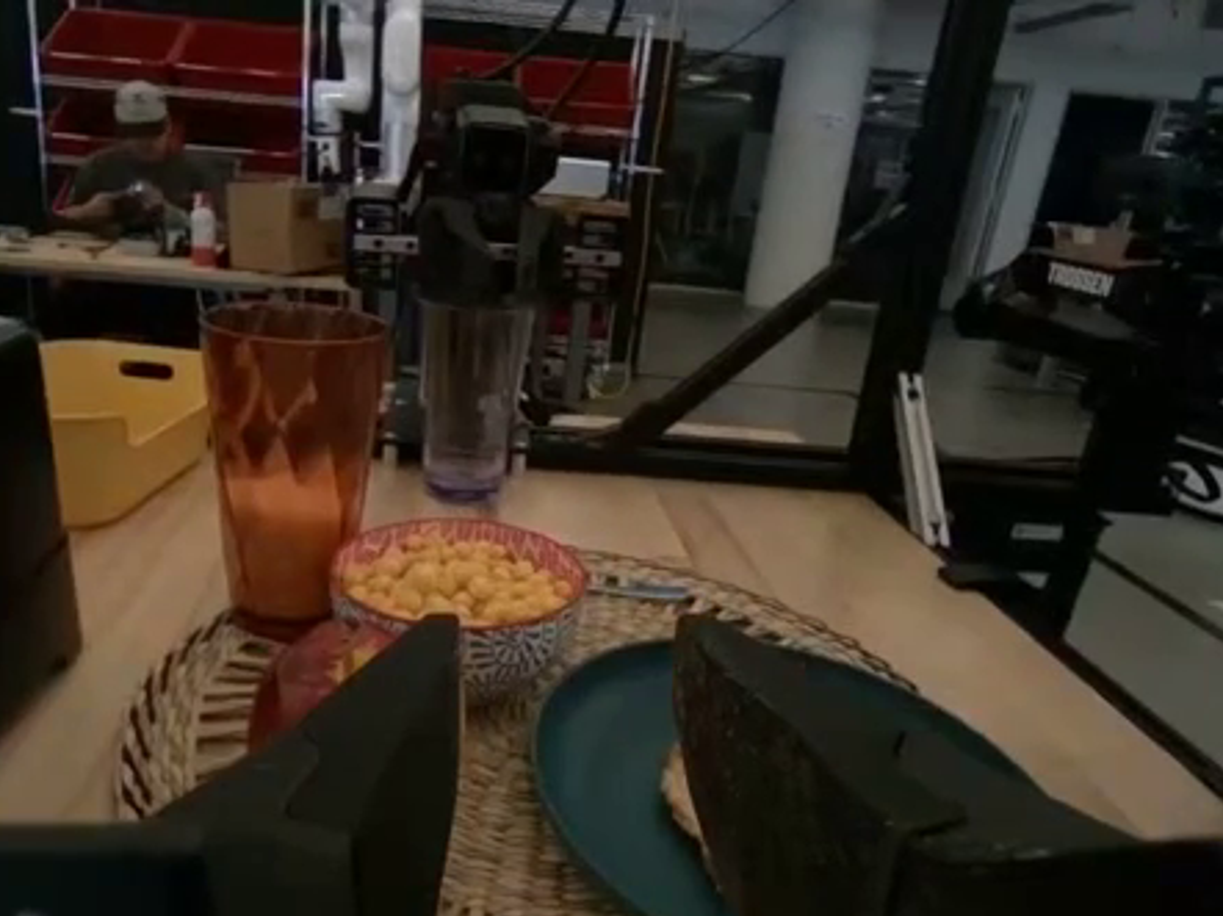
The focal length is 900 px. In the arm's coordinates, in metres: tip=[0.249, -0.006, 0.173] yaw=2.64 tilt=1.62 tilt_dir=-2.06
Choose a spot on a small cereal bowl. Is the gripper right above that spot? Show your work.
Small cereal bowl: pixel (435, 554)
Where the gripper would land: below the image
Gap right in the image ~ -0.035 m
Gap up in the image ~ 0.316 m
Image right, in the arm's axes = (cos(yaw), sin(yaw)) = (cos(2.64), sin(2.64)) = (-0.877, 0.481)
Image up, in the arm's axes = (-sin(yaw), cos(yaw)) = (-0.481, -0.877)
Move = gap right * image right + gap up * image up = -0.035 * (-0.877, 0.481) + 0.316 * (-0.481, -0.877) = (-0.121, -0.294) m
New position = tip + move = (0.249, -0.006) + (-0.121, -0.294) = (0.128, -0.300) m
Distance to move = sqrt((-0.121)**2 + (-0.294)**2) = 0.318 m
Lined up (within 0.02 m)? 0.318 >= 0.02, so no
